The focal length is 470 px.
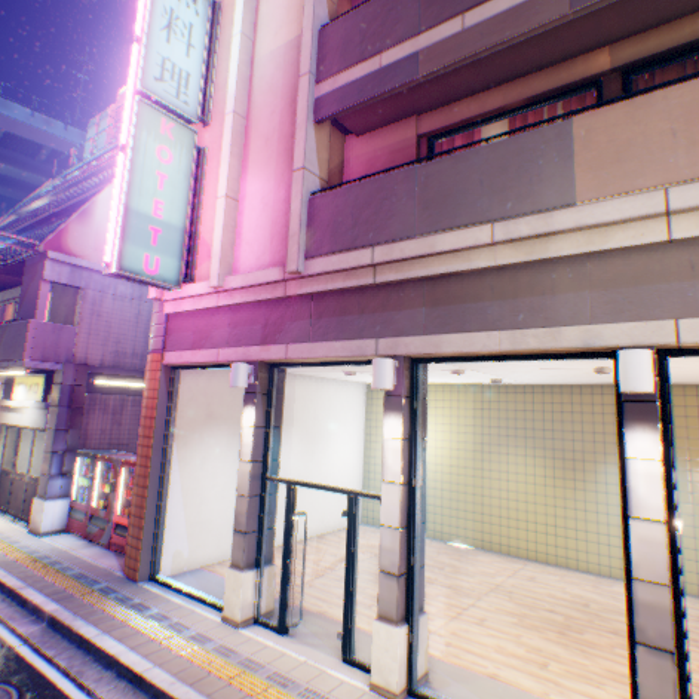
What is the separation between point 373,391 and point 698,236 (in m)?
11.5

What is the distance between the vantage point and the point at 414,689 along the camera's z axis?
20.1ft

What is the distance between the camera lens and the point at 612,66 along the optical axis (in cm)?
651

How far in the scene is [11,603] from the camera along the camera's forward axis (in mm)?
8508

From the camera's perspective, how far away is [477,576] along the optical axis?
10.8 metres

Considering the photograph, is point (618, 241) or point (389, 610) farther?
point (389, 610)

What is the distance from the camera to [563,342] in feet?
17.6

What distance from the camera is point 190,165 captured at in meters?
9.45

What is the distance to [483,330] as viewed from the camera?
5.93 meters

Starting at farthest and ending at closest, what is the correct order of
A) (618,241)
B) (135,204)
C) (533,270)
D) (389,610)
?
(135,204) → (389,610) → (533,270) → (618,241)

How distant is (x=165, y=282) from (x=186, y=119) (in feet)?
11.5

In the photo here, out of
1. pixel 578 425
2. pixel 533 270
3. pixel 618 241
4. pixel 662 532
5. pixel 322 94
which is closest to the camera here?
pixel 662 532

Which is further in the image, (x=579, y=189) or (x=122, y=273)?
(x=122, y=273)

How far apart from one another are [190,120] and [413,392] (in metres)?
7.33

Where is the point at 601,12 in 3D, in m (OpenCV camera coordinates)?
(3.24, -4.35, 6.01)

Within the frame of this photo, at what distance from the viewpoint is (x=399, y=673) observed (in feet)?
19.9

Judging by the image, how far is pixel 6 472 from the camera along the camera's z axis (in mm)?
14257

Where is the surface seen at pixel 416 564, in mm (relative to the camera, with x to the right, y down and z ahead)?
(873, 2824, 6424)

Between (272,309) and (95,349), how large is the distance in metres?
7.84

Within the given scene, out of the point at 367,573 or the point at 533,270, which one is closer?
the point at 533,270

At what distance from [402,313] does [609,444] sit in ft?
25.7

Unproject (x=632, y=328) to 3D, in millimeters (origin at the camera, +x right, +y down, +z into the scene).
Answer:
(2932, -228, 4990)

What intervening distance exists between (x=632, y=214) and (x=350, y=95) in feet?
15.4
